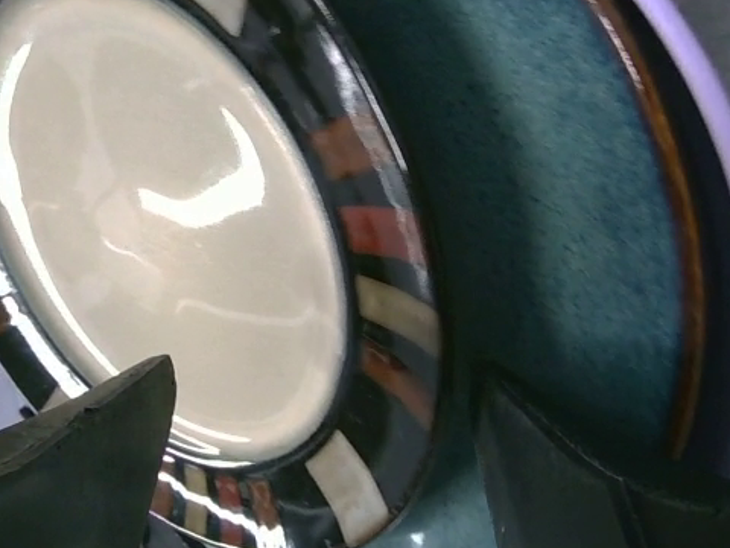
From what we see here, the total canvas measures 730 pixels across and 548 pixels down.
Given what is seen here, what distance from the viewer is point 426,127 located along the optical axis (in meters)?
0.13

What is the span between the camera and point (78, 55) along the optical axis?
0.553 feet

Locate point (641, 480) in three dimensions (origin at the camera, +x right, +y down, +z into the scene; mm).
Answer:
(34, 26, 74)

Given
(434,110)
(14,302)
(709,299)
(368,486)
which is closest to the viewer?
(709,299)

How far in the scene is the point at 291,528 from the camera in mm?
189

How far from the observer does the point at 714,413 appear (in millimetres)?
109

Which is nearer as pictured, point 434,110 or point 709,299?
point 709,299

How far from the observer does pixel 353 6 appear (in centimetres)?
12.1

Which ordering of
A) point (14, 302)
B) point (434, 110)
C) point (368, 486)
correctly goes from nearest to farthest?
point (434, 110), point (368, 486), point (14, 302)

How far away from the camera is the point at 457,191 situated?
5.13 inches

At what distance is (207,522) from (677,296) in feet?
0.58

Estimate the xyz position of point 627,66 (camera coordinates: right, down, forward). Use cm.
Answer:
(4.3, -3.4, 10.0)

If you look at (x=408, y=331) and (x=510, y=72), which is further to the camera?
(x=408, y=331)

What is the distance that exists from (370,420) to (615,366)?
0.06 meters

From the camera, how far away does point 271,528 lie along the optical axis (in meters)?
0.20

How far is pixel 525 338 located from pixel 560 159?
0.04 meters

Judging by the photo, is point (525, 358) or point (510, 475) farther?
point (525, 358)

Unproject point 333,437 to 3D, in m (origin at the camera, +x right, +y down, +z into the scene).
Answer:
(-0.009, 0.047, 0.171)

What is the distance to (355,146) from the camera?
0.395 feet

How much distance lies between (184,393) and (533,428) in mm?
148

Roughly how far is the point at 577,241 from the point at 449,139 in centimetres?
3.3

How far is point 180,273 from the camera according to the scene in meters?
0.19

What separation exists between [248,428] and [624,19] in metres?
0.16
